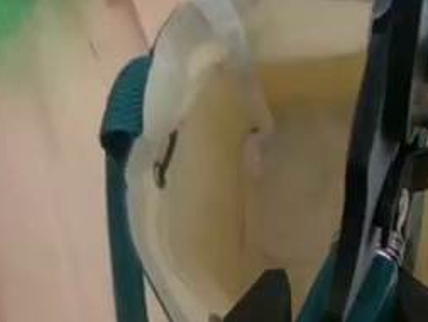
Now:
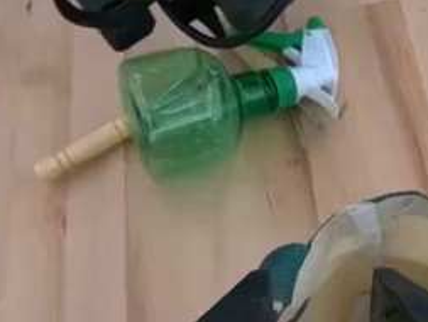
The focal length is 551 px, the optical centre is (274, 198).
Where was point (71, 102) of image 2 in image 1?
out of view
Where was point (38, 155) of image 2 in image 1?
out of view
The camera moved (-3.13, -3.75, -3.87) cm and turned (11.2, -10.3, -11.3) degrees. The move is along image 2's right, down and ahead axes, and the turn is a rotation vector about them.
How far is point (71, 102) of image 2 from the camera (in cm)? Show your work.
Match in image 1: out of view, so can't triangulate
Depth ~ 45.1 cm
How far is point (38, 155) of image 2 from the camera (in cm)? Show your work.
Match in image 1: out of view, so can't triangulate
Depth ~ 43.7 cm
